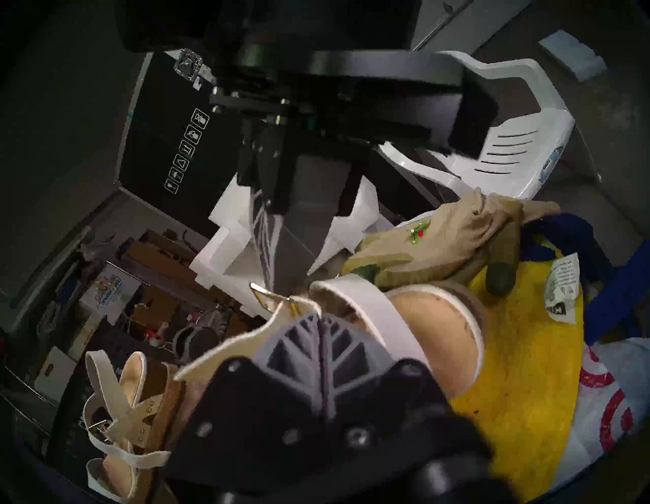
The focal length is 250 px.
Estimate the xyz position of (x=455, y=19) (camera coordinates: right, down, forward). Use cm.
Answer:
(137.2, -239.9, 203.3)

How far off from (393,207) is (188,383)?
3.520ft

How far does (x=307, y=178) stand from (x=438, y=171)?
2.551ft

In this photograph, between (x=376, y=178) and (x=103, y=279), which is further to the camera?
(x=103, y=279)

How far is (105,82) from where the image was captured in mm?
2045

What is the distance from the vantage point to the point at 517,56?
1607 millimetres

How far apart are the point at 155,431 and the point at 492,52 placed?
3.318 metres

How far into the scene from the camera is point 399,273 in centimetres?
20.1

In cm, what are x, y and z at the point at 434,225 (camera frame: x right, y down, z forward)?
(11.3, -2.5, 24.8)

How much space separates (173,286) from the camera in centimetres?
235.4

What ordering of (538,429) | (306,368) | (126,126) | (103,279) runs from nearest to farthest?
(306,368)
(538,429)
(126,126)
(103,279)

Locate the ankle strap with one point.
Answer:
(228, 349)

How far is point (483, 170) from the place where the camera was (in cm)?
84.9

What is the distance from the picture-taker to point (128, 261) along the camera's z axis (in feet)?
7.210

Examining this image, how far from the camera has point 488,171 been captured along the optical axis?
82.6cm

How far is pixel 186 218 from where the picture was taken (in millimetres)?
1338

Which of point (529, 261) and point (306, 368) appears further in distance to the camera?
point (529, 261)

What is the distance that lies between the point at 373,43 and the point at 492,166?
98.3 centimetres
